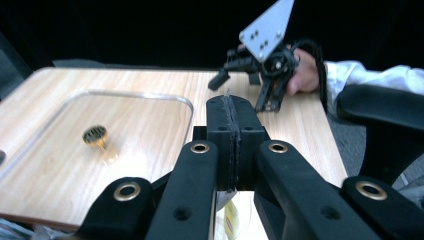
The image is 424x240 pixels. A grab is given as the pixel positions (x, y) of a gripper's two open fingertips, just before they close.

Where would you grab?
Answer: [[83, 154], [117, 134]]

